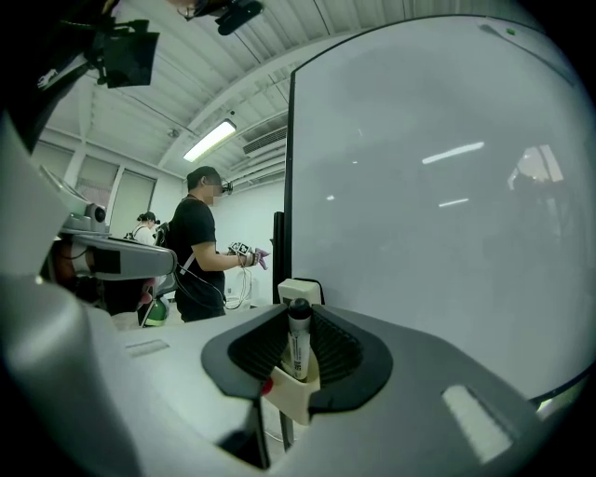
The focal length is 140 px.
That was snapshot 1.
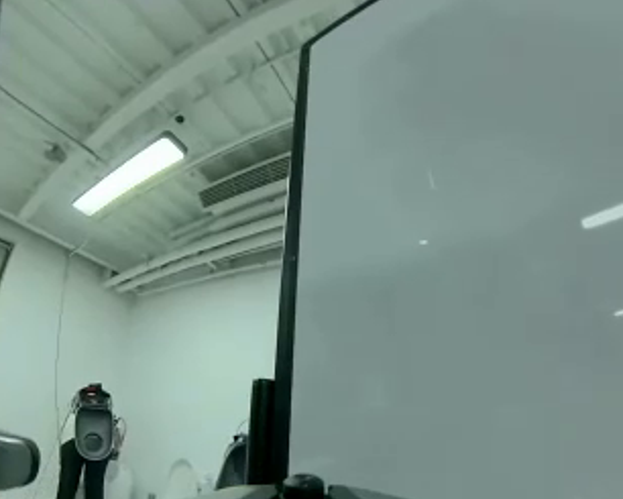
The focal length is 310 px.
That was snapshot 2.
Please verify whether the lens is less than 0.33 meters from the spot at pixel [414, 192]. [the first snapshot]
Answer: yes
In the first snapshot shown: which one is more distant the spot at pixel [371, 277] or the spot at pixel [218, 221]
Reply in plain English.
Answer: From the camera's viewpoint, the farther of the spot at pixel [371, 277] and the spot at pixel [218, 221] is the spot at pixel [218, 221].
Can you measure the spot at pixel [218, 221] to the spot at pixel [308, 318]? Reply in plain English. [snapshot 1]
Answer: The estimated distance from the spot at pixel [308, 318] to the spot at pixel [218, 221] is 4.121 meters.
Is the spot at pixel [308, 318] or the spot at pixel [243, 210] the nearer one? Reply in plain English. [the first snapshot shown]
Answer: Of the two, the spot at pixel [308, 318] and the spot at pixel [243, 210], the one nearest the camera is the spot at pixel [308, 318].
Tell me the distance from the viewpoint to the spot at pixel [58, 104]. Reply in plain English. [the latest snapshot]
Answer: In camera coordinates, the spot at pixel [58, 104] has a depth of 1.795 meters.
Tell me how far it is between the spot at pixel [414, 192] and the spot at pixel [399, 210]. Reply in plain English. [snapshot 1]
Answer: The spot at pixel [414, 192] and the spot at pixel [399, 210] are 0.030 meters apart.
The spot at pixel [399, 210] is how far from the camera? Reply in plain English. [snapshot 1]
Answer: The z-distance from the camera to the spot at pixel [399, 210] is 0.151 meters.
